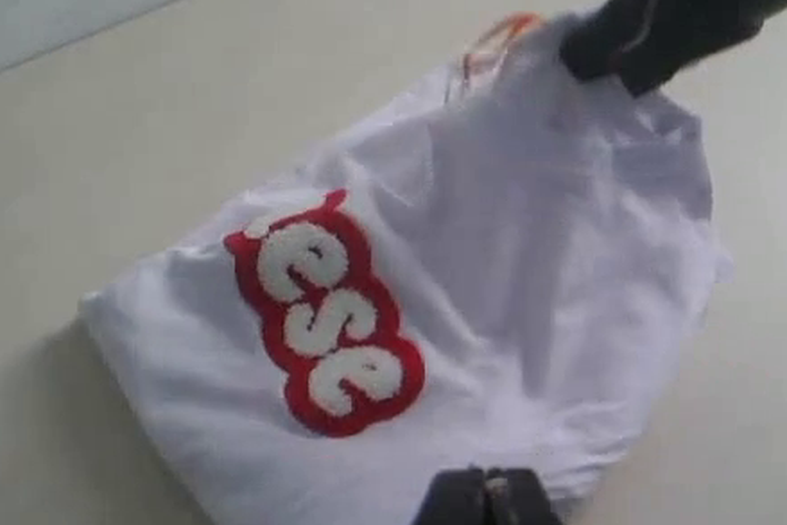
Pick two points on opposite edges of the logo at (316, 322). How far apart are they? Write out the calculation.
Physical size: about 6.4 cm
Endpoints: (264, 346), (387, 291)
Size in pixels = sqrt((387 - 264)^2 + (346 - 291)^2) = 135 px
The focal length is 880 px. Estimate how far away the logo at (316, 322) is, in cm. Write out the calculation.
Depth = focal length * physical size / size in pixels = 880 * 6.4 / 135 = 41.7 cm
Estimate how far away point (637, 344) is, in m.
0.43
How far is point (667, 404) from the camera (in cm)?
46.2
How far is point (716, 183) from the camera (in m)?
0.56
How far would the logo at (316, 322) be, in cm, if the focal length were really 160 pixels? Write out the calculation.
Depth = focal length * physical size / size in pixels = 160 * 6.4 / 135 = 7.6 cm
